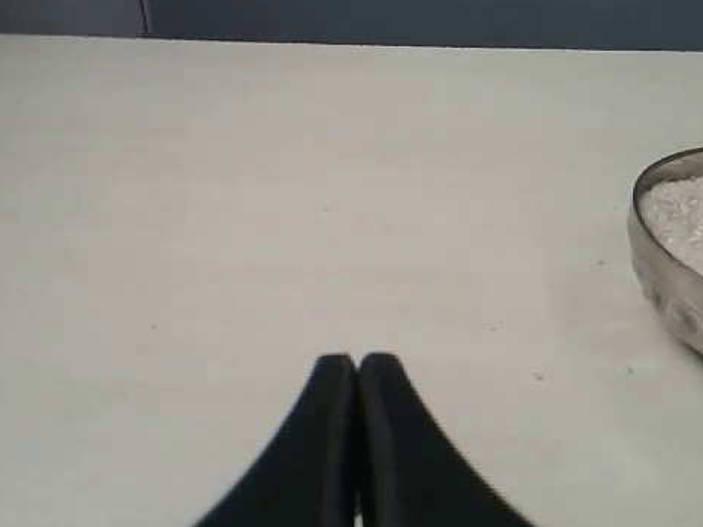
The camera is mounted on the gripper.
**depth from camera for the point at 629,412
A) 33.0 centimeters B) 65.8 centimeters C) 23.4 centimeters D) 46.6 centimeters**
A

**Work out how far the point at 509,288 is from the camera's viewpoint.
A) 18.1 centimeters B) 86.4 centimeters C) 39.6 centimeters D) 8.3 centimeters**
C

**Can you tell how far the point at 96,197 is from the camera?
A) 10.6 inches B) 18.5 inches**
B

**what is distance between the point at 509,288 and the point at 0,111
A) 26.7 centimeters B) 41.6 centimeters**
B

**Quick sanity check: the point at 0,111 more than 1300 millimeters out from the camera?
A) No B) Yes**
A

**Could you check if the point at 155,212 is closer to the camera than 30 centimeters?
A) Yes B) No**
B

